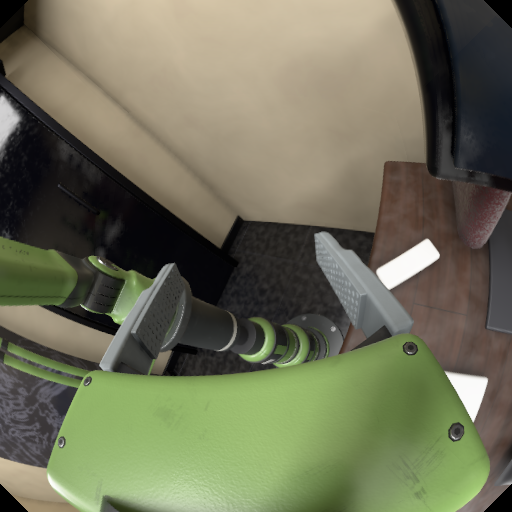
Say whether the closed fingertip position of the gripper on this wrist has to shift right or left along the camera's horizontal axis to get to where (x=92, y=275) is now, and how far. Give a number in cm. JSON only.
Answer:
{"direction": "left", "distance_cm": 23.1}

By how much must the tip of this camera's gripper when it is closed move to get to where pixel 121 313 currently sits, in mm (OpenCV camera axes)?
(-225, 95, 149)

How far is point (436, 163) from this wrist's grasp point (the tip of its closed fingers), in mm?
232

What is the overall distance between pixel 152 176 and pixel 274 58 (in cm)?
106.1

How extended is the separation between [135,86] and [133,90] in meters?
0.04

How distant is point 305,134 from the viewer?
2.440ft

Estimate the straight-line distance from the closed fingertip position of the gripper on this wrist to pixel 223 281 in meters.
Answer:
1.49

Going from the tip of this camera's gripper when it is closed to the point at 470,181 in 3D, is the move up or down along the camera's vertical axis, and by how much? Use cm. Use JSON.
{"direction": "up", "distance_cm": 8.9}

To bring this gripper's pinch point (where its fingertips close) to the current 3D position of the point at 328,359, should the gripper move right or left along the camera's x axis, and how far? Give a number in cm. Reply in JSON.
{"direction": "right", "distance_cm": 2.5}

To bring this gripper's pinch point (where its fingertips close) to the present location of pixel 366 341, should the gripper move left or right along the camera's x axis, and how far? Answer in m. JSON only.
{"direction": "right", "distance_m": 0.045}

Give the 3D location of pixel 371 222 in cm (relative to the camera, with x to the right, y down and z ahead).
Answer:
(67.9, -19.7, 107.3)

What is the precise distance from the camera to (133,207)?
0.99 meters

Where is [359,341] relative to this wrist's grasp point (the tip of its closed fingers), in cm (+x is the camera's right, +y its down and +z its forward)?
(20.0, 15.5, 18.2)

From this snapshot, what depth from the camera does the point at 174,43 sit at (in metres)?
0.45

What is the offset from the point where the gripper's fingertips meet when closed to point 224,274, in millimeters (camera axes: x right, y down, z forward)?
(-239, 141, 1453)

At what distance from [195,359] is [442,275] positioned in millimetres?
1643

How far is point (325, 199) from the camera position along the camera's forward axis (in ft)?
3.60

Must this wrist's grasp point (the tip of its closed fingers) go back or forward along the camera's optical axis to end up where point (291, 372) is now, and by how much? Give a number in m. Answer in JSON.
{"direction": "back", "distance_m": 0.104}

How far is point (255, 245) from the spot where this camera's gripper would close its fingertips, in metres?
1.52

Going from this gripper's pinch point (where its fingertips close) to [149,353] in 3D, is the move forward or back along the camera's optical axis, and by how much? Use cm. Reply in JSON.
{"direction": "back", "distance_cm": 5.7}
